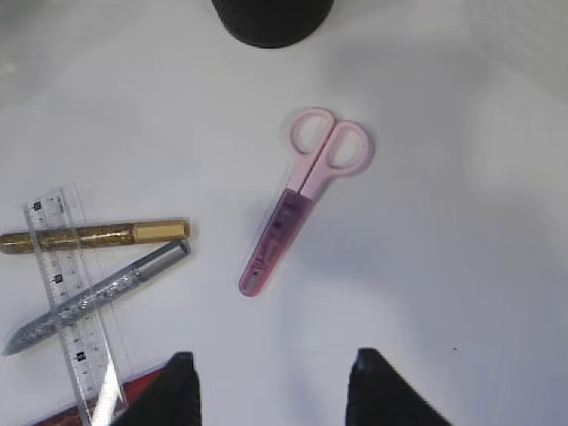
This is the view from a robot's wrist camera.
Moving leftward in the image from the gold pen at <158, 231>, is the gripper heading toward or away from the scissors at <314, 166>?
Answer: away from
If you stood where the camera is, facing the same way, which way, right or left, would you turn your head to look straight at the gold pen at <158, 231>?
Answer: left
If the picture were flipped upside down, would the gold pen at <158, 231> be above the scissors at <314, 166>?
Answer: yes
